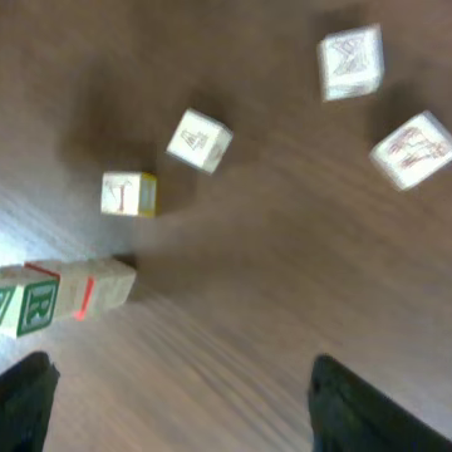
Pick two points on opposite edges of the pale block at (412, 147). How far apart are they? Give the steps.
Physical span ≈ 3.2 cm
Edge pixels: (398, 128), (432, 173)
Apparent span = √((432 - 398)² + (173 - 128)²) = 56 px
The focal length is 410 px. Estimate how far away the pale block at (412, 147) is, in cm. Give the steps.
Distance = focal length · physical span / apparent span = 410 · 3.2 / 56 = 23.4 cm
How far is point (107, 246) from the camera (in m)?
0.334
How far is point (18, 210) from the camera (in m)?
0.366
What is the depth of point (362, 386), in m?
0.075
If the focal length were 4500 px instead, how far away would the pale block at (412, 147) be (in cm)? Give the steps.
Distance = focal length · physical span / apparent span = 4500 · 3.2 / 56 = 257.1 cm
